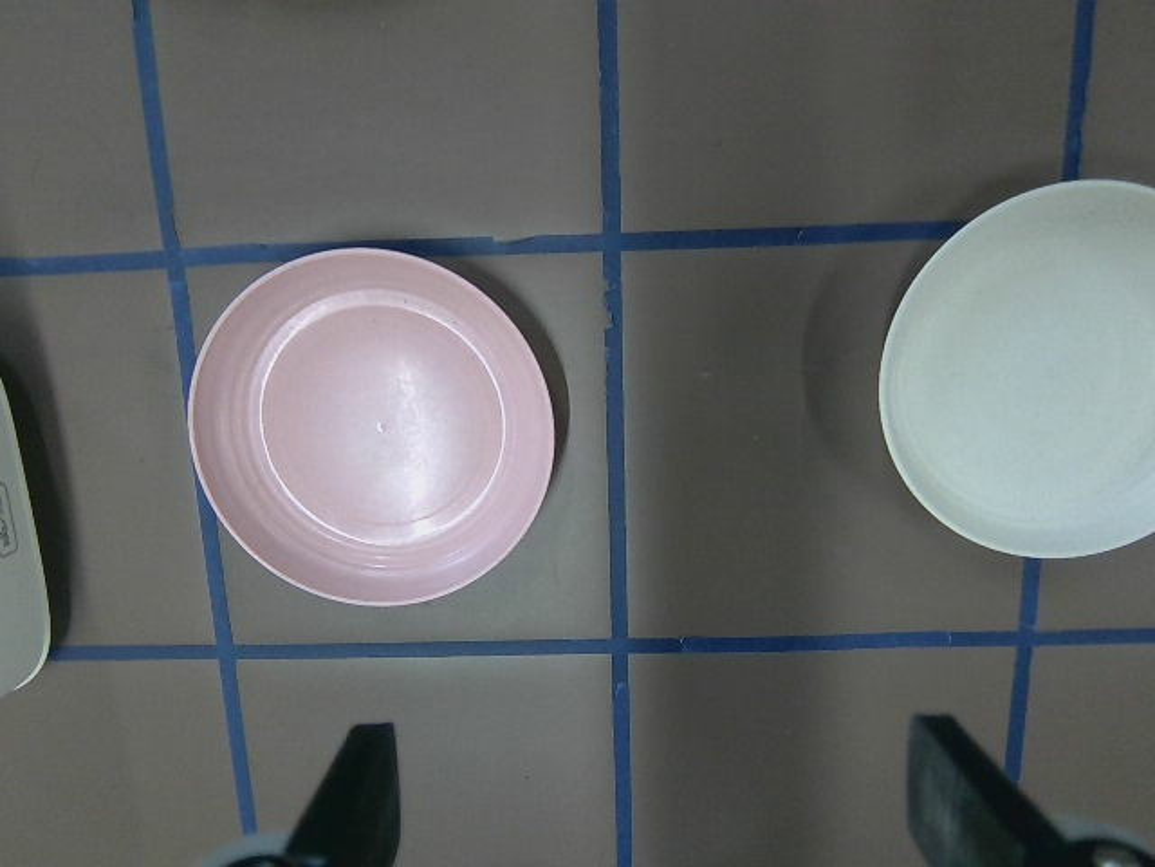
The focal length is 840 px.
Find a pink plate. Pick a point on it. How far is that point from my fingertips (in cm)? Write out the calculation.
Where the fingertips would meet: at (647, 737), depth ≈ 16.0 cm
Pink plate: at (370, 416), depth ≈ 48.3 cm
Forward = object depth - fingertip depth = 48.3 - 16.0 = 32.3 cm
Right of the fingertips ≈ -13.4 cm
Down from the fingertips ≈ -6.9 cm
Total distance = sqrt(forward^2 + right^2 + down^2) = sqrt(32.3^2 + (-13.4)^2 + (-6.9)^2) = 35.6 cm
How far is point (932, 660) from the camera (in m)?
0.509
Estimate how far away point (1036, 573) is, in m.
0.494
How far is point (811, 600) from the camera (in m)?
0.503
